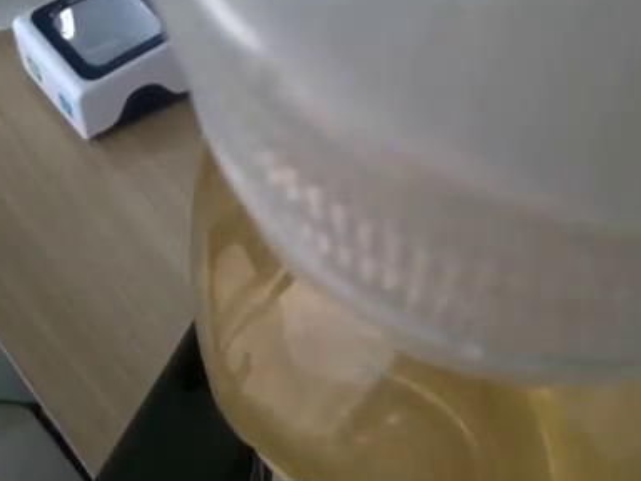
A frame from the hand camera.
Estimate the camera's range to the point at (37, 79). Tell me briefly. That's 453 millimetres.
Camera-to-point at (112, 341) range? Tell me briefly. Close to 384 millimetres.
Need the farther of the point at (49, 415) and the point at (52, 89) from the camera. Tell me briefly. Farther: the point at (52, 89)
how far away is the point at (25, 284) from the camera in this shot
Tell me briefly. The point at (25, 284) sits about 394 millimetres away.
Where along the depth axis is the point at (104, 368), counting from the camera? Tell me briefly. Depth: 374 millimetres.
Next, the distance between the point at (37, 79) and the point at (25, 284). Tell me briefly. Approximately 169 millimetres.
